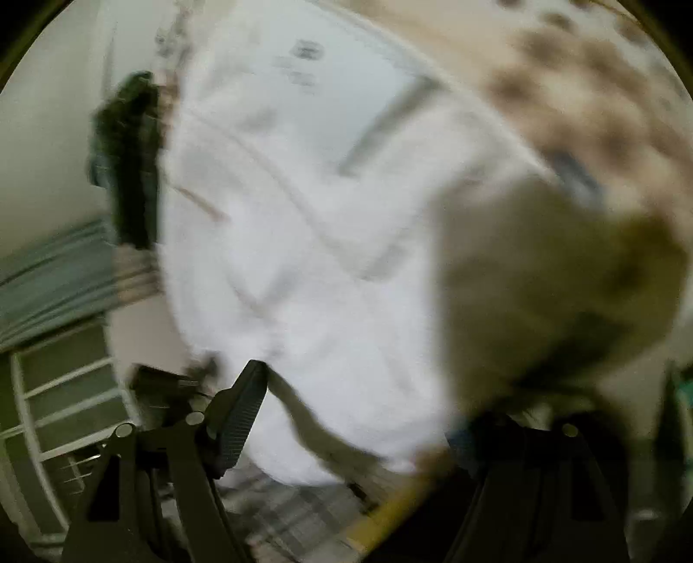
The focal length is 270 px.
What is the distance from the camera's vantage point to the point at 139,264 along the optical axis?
1.507 metres

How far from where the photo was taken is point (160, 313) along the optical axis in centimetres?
153.7

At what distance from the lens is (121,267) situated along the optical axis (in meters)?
1.414

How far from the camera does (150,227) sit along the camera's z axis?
431 millimetres

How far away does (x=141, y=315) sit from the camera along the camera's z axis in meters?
1.460

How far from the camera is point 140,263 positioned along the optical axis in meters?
1.510

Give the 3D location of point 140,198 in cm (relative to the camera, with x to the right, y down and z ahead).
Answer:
(-39.6, -18.5, 37.5)

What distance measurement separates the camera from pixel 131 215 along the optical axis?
0.379m

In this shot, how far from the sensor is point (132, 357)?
133.0 cm

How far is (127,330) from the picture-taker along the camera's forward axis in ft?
4.502
